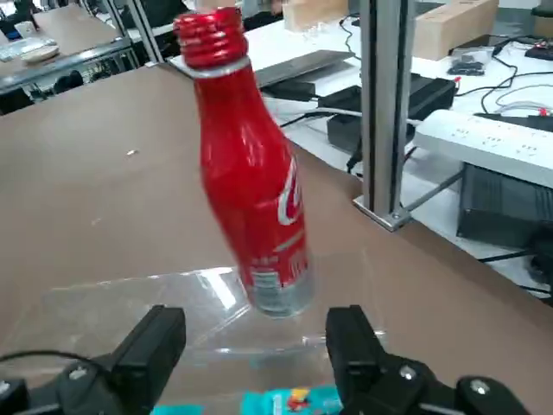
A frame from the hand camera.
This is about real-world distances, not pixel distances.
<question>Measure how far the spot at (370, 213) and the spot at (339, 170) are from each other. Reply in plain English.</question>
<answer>From the spot at (370, 213) to the spot at (339, 170) it is 128 millimetres.</answer>
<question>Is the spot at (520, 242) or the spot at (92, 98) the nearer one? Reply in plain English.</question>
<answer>Comparing the spot at (520, 242) and the spot at (92, 98), the smaller distance from the camera belongs to the spot at (520, 242).</answer>
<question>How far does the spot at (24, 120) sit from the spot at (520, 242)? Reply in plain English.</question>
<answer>The real-world distance between the spot at (520, 242) and the spot at (24, 120) is approximately 1346 millimetres.</answer>
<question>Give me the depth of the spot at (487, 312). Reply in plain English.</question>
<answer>The spot at (487, 312) is at a depth of 363 millimetres.</answer>
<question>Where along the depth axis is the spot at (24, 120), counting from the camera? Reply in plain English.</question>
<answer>The spot at (24, 120) lies at roughly 1073 millimetres from the camera.</answer>
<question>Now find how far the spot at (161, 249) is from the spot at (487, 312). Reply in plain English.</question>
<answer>The distance separating the spot at (487, 312) and the spot at (161, 249) is roughly 446 millimetres.</answer>
